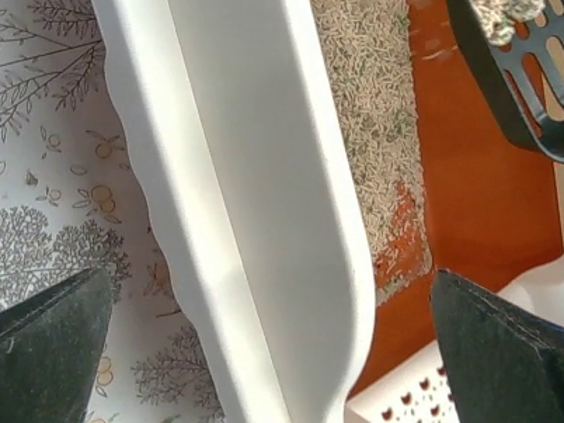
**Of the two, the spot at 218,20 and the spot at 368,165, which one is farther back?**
the spot at 368,165

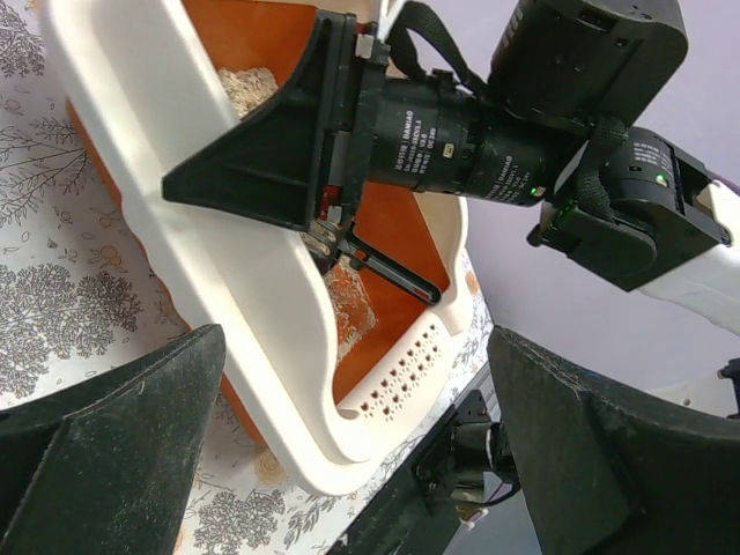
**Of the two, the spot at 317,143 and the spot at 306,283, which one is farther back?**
the spot at 306,283

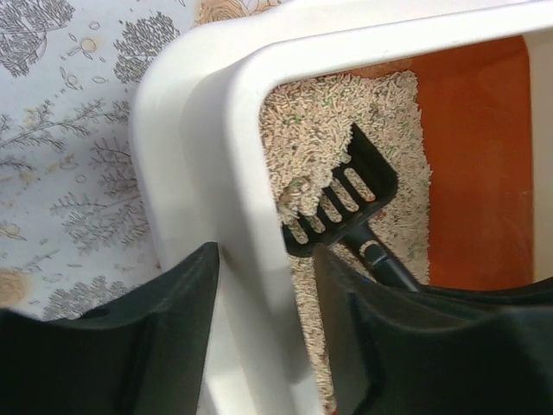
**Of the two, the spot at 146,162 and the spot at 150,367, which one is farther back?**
the spot at 146,162

